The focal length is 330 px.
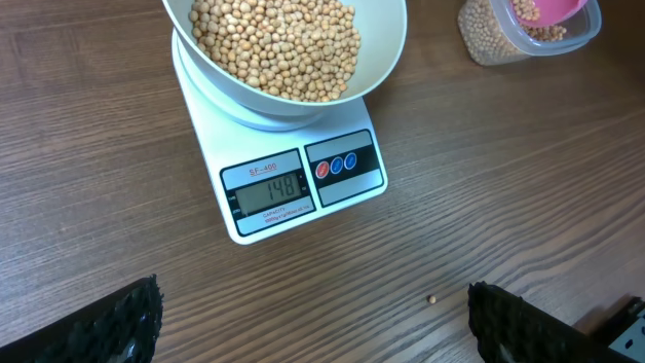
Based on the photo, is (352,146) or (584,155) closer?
(352,146)

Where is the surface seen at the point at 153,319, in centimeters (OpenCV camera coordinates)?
(-4.7, 3.8, 9.2)

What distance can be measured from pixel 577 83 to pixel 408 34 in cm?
28.8

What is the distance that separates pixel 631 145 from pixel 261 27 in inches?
22.31

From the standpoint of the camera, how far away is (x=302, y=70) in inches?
9.89

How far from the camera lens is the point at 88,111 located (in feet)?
0.82

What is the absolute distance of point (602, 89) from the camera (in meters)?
0.49

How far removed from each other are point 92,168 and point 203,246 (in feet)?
0.32

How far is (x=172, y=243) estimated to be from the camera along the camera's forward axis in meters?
0.25

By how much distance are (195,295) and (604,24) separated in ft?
2.29

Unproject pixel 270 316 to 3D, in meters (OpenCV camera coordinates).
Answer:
(-0.042, 0.109, 0.269)

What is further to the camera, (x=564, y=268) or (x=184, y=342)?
(x=564, y=268)

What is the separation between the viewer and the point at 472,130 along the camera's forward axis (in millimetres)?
383

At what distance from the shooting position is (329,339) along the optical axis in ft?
0.93

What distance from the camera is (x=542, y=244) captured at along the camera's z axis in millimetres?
391

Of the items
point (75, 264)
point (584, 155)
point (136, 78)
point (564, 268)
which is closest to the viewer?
point (75, 264)

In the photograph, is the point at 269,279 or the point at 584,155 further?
the point at 584,155

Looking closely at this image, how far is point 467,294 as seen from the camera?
0.34 meters

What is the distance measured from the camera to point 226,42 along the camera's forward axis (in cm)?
23.8

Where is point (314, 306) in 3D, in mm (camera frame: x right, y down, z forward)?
(-7, 107, 284)

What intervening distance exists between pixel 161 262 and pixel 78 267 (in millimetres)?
53

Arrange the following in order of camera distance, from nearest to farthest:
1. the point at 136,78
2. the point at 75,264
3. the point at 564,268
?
1. the point at 75,264
2. the point at 136,78
3. the point at 564,268

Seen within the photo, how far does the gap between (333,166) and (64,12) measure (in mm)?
242
